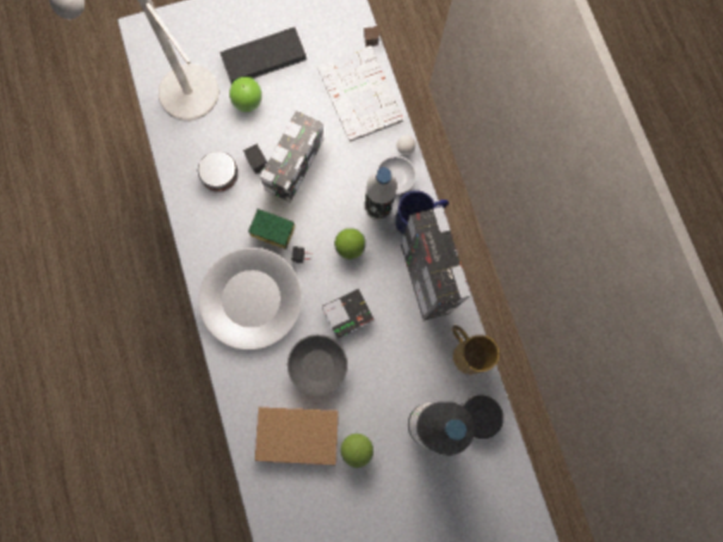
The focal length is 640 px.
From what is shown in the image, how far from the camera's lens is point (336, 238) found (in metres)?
1.319

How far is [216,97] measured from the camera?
4.651ft

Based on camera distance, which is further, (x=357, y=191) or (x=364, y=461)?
(x=357, y=191)

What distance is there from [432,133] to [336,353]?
4.090ft

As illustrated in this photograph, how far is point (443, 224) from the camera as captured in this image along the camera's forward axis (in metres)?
1.159

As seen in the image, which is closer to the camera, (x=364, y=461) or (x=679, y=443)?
(x=364, y=461)

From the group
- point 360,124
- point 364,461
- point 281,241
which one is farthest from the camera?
point 360,124

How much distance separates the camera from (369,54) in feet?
4.748

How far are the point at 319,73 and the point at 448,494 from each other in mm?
949

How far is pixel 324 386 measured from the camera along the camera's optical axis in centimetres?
129.0

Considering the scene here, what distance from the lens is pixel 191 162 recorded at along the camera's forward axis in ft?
4.584

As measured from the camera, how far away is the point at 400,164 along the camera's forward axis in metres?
1.401

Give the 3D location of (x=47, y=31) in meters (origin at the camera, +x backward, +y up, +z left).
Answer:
(-2.357, 0.902, 1.185)

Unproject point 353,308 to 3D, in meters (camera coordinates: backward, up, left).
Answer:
(-1.310, -0.078, 0.017)

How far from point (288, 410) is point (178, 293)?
1036mm

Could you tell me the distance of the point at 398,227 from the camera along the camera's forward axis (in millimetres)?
1362

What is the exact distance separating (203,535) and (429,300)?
128.4cm
